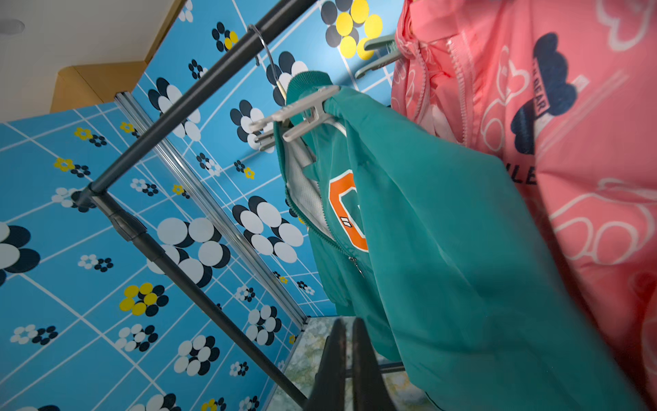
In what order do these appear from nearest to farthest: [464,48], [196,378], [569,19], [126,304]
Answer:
[569,19] < [464,48] < [126,304] < [196,378]

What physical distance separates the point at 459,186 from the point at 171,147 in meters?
0.90

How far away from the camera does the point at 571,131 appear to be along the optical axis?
0.303 feet

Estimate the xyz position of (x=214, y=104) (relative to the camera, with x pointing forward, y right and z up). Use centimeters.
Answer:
(61.8, -34.3, 24.3)

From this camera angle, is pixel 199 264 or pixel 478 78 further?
pixel 199 264

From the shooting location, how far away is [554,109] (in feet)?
0.33

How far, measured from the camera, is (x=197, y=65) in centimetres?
57.8

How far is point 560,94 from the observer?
0.10 metres

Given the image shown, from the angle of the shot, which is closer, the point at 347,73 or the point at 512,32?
the point at 512,32

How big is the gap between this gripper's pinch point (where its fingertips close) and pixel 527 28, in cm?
16.3

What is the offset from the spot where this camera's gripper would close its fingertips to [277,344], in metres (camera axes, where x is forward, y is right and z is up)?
(0.826, -0.259, -0.487)

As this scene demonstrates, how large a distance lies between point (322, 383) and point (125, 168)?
1.479 ft

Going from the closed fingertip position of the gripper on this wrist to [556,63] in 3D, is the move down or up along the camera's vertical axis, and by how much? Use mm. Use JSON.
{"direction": "up", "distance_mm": 106}

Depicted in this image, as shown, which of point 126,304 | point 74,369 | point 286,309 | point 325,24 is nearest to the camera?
point 325,24

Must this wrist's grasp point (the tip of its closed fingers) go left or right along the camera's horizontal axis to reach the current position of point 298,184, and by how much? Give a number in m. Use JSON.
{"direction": "left", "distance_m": 0.057}

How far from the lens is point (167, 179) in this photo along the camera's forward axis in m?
0.75

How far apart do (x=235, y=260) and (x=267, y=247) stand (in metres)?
0.14

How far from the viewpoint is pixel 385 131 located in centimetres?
15.6

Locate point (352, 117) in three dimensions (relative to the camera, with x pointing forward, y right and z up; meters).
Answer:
(0.161, 0.008, 0.055)

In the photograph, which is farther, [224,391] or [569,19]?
[224,391]

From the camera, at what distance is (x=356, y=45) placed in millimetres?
435

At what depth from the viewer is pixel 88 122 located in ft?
2.05

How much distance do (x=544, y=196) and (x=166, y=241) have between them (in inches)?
34.63

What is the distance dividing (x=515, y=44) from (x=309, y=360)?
874 mm

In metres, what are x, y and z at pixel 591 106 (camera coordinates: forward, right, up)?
(0.085, 0.093, 0.033)

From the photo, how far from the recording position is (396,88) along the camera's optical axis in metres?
0.31

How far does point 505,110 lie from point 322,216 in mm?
234
